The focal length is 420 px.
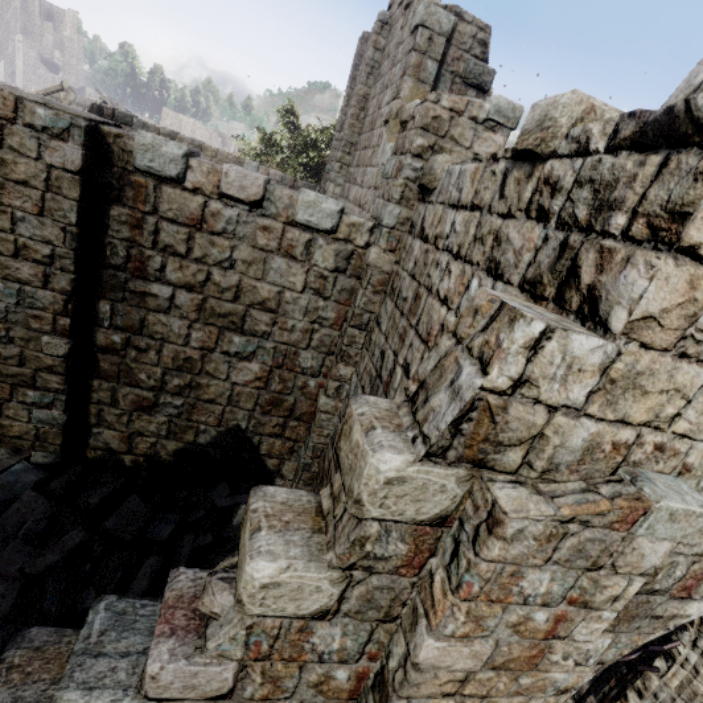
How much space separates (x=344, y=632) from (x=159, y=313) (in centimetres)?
558

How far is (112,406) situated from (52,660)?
4.66m

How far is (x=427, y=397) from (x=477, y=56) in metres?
10.2

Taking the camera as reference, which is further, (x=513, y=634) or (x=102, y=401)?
(x=102, y=401)

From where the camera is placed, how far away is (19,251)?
590cm

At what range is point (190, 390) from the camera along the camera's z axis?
7.38 m

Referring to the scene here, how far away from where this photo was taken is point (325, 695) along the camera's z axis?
3144 millimetres

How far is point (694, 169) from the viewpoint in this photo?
6.76ft

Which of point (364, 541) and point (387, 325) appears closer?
point (364, 541)

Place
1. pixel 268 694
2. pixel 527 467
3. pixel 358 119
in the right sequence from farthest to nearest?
pixel 358 119 > pixel 268 694 > pixel 527 467

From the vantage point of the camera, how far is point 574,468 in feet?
8.39

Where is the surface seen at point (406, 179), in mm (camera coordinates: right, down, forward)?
(789, -2449, 6208)

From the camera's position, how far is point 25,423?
6832 mm

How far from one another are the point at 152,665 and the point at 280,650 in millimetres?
835

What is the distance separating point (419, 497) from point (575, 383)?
1.08 meters

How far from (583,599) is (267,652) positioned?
214cm

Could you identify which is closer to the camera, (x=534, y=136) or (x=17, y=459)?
(x=534, y=136)

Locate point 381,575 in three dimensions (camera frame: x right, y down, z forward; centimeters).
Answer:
(20, 147, 269)

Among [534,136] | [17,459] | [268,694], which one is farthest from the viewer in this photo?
[17,459]

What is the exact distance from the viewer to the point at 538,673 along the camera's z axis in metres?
2.88

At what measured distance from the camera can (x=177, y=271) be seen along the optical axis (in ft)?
21.7

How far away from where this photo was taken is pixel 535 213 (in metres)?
3.25

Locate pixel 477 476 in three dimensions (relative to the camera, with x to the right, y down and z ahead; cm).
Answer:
(75, 75, 246)
